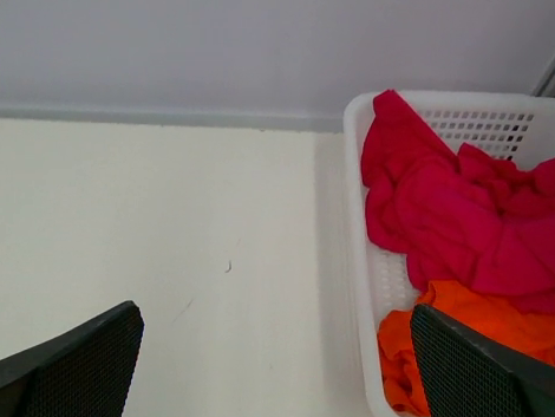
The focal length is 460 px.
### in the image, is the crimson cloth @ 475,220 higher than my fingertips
Yes

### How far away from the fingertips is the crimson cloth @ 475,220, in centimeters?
About 37.4 cm

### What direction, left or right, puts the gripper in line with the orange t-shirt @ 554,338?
Right

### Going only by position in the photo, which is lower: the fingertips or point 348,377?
Point 348,377

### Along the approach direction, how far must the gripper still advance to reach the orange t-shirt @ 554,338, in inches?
About 5.3 in

